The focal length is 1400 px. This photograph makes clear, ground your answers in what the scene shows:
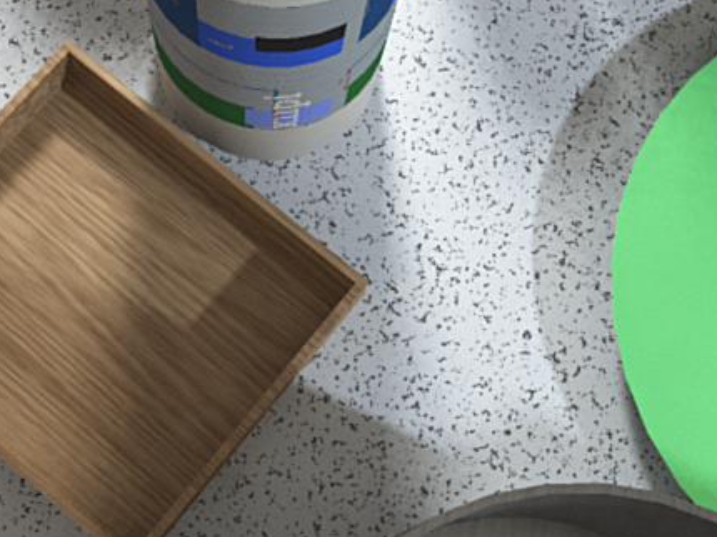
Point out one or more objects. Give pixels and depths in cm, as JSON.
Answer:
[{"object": "tray", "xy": [97, 302], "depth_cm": 52.6}]

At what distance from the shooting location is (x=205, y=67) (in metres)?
0.459

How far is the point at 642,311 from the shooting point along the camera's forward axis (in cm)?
52.9

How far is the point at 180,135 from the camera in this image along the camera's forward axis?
1.700 ft

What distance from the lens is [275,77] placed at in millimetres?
452

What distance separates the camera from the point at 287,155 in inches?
21.32

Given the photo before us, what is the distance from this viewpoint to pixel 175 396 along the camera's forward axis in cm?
52.1

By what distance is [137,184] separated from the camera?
1.760ft

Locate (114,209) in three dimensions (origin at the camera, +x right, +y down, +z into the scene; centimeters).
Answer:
(-9.3, -2.3, 53.4)

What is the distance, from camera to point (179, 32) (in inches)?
17.49

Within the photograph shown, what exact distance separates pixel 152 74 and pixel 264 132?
6.7cm

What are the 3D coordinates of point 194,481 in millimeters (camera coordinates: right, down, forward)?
(-57, 74, 493)
